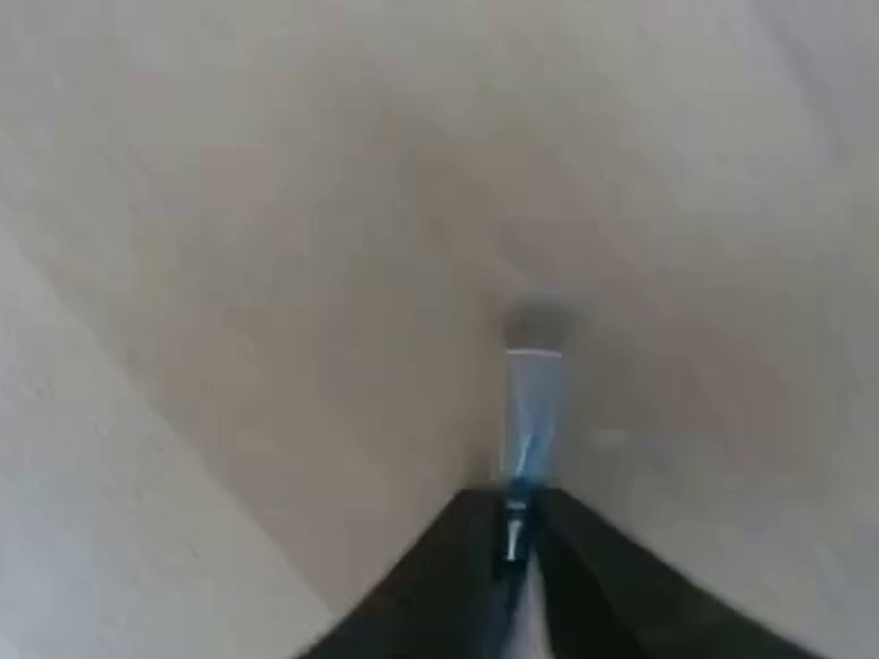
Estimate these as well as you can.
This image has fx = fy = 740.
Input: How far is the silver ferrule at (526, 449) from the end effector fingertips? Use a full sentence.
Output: Right now, the silver ferrule at (526, 449) is 3.0 centimetres from the gripper tips.
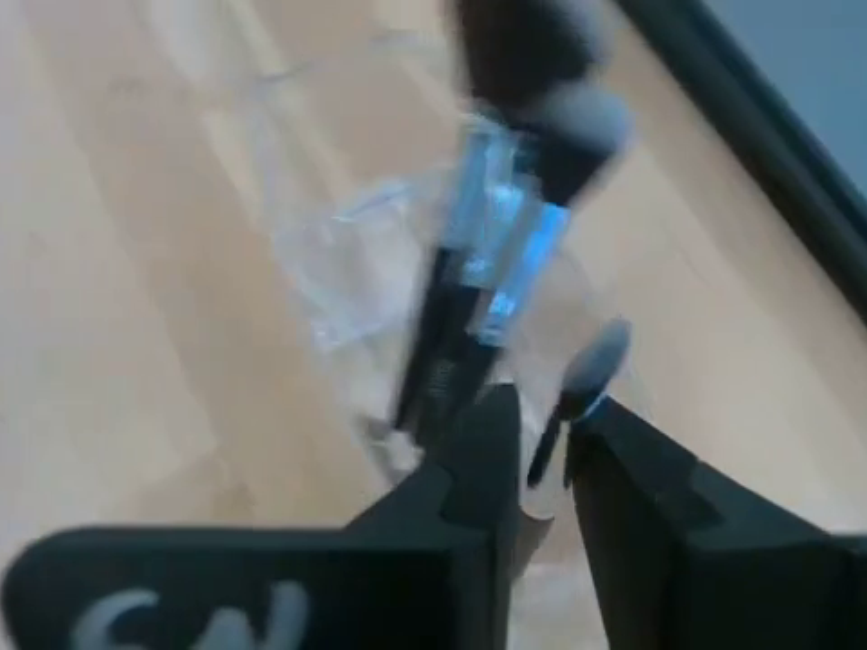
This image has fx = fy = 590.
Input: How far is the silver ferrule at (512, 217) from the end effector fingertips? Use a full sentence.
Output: Right now, the silver ferrule at (512, 217) is 6.2 centimetres from the gripper tips.
